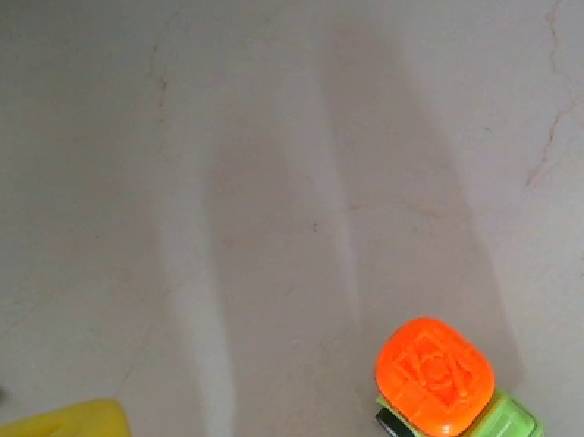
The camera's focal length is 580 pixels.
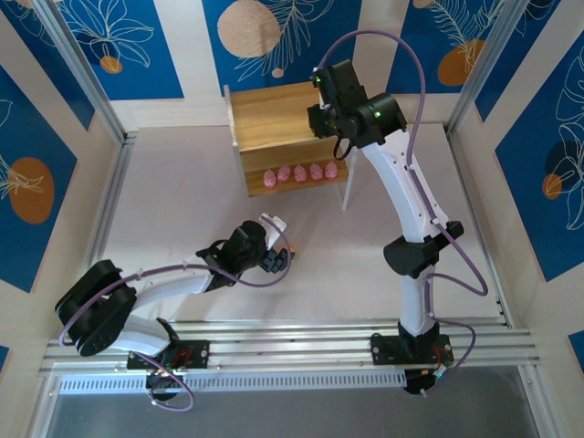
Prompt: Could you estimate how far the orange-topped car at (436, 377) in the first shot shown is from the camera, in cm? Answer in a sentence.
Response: The camera's distance to the orange-topped car at (436, 377) in the first shot shown comes out to 14.2 centimeters.

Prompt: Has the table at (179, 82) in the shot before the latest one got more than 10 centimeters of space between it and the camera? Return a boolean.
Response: true

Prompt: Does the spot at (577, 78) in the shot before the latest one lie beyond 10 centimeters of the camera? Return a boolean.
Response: true

